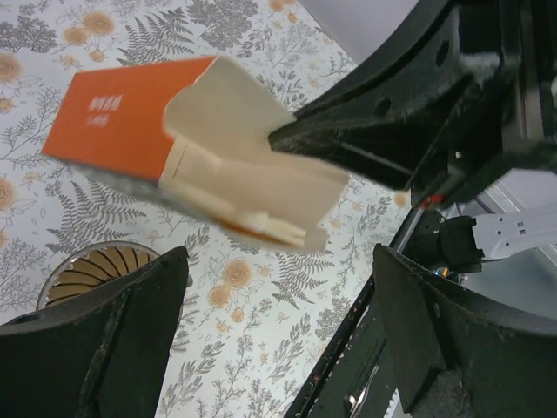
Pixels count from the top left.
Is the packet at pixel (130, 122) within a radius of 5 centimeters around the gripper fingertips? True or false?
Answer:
false
